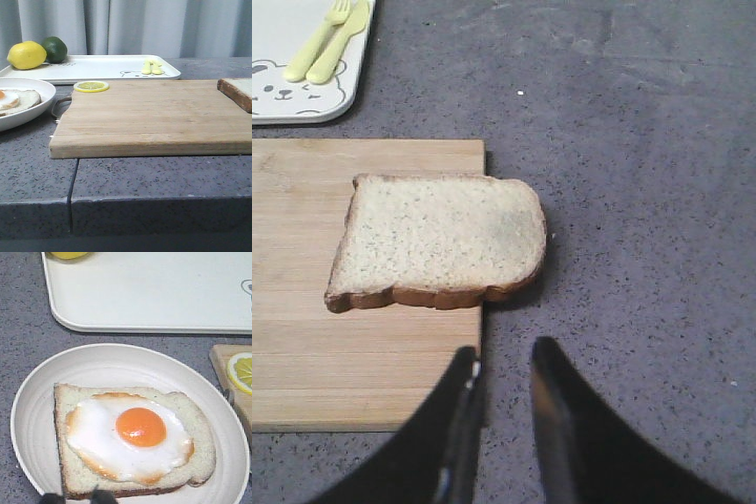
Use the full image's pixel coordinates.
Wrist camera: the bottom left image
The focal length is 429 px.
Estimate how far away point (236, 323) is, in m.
0.500
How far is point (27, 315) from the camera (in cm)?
45.6
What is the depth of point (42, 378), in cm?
38.0
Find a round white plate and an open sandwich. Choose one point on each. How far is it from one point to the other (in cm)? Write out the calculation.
Round white plate: pixel (36, 413), depth: about 36.9 cm
Open sandwich: pixel (133, 439), depth: about 34.5 cm
Offset across the image: about 8.3 cm
Depth offset = 36.9 - 34.5 = 2.4 cm
Total distance = sqrt(offset across the image^2 + depth offset^2) = sqrt(8.3^2 + 2.4^2) = 8.6 cm
